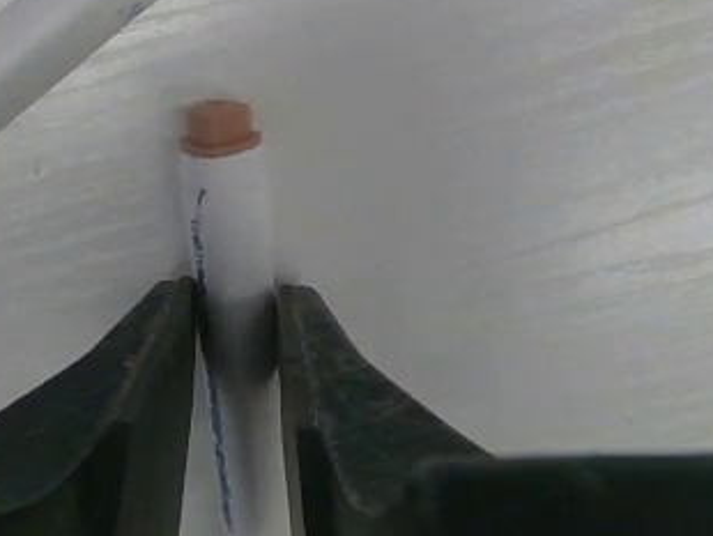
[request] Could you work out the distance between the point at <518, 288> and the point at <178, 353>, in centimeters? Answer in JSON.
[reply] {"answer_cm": 5.8}
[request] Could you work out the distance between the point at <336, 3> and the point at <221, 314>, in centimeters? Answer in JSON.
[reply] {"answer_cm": 5.2}
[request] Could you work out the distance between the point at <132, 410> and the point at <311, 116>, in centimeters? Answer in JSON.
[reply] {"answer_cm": 6.3}
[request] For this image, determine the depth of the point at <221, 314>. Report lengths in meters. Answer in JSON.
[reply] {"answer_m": 0.143}
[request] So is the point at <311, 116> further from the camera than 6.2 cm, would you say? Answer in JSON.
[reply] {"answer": true}
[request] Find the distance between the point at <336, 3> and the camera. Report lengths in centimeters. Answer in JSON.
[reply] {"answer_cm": 13.5}
